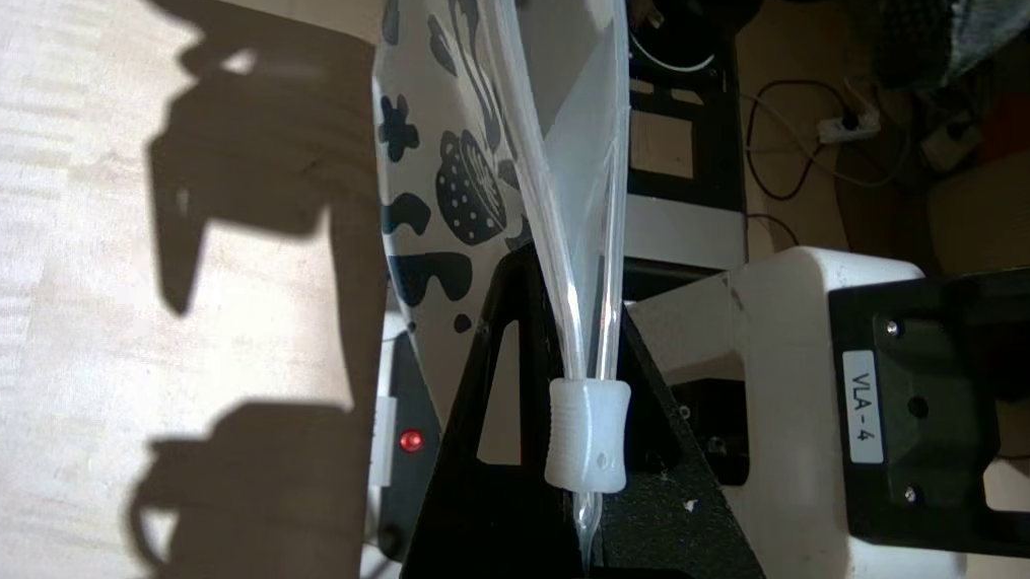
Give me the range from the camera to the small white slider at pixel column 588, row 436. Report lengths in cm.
6.9 cm.
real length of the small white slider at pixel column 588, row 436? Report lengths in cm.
1.2 cm.
